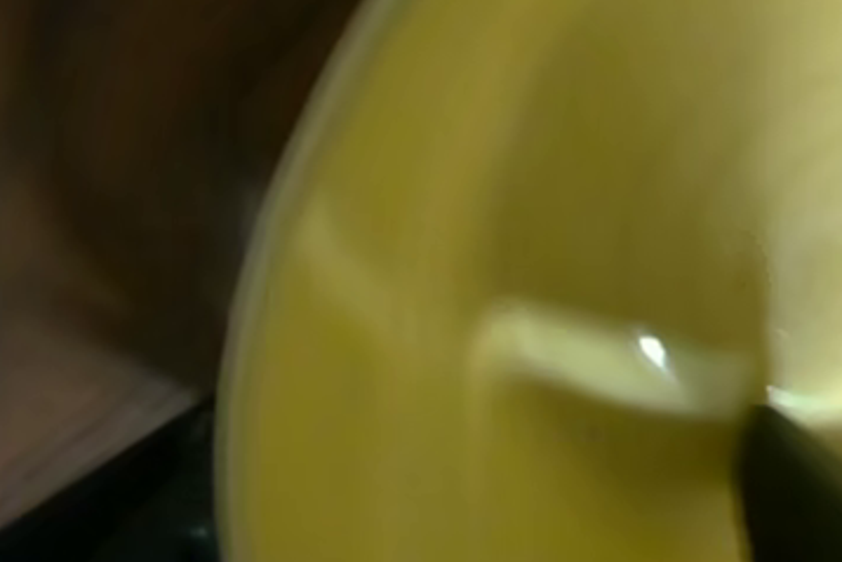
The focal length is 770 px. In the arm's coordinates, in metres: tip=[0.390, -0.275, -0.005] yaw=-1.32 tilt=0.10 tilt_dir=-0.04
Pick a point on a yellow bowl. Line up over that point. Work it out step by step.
Yellow bowl: at (786, 78)
Spot straight below the gripper: (482, 462)
Gap right in the picture ≈ 0.032 m
Gap up in the picture ≈ 0.049 m
Picture right, in the arm's axes = (cos(yaw), sin(yaw)) = (cos(-1.32), sin(-1.32)) = (0.248, -0.969)
Picture up, in the arm's axes = (-sin(yaw), cos(yaw)) = (0.969, 0.248)
Move = gap right × picture right + gap up × picture up = 0.032 × (0.248, -0.969) + 0.049 × (0.969, 0.248) = (0.055, -0.019) m
New position = tip + move = (0.390, -0.275) + (0.055, -0.019) = (0.445, -0.294) m
Length of the move = √(0.055² + (-0.019)²) = 0.058 m
Lined up before the move (within 0.02 m)? 0.058 ≥ 0.02, so no
